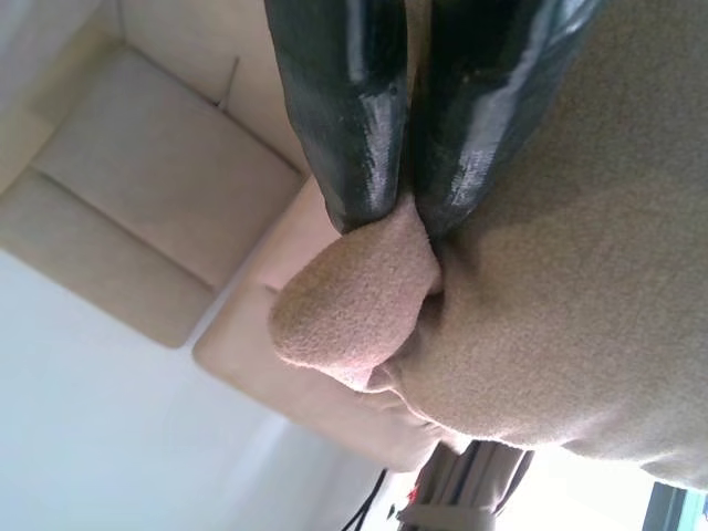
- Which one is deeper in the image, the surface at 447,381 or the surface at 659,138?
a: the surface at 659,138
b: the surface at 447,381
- b
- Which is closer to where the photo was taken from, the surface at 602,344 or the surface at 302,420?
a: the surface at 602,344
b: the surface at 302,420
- a
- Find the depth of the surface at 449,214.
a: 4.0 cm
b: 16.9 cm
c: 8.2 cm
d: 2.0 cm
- c
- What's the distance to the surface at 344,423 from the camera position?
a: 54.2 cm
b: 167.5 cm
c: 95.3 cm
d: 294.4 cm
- c
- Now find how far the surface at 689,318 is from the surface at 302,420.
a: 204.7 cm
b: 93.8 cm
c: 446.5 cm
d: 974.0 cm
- b
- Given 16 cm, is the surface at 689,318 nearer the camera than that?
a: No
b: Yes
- b
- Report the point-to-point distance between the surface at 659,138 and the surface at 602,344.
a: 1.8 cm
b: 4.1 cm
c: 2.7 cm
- b
